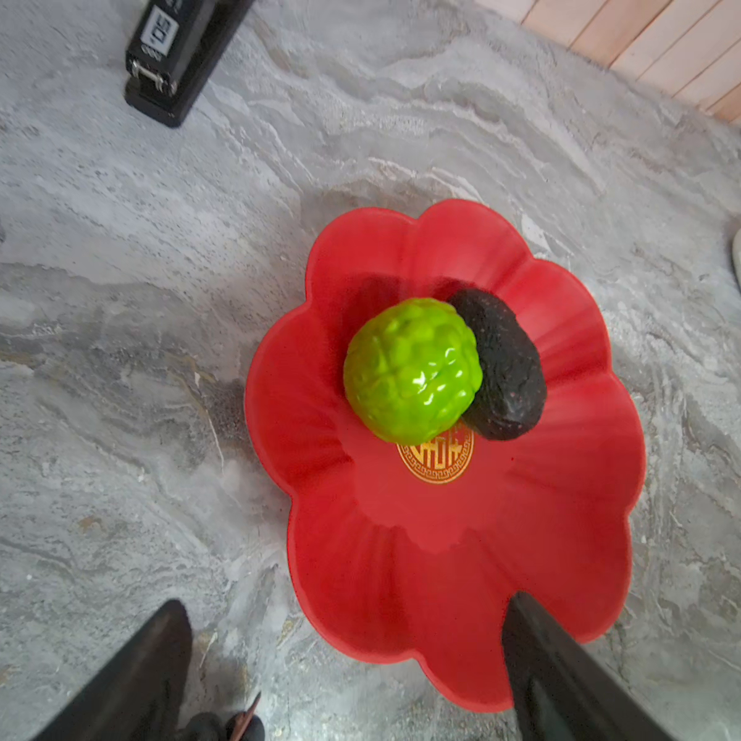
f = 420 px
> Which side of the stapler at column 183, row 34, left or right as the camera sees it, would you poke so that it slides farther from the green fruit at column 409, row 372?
Right.
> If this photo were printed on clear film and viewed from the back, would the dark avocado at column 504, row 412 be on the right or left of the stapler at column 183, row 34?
Left.
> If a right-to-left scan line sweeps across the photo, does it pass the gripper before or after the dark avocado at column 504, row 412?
After.
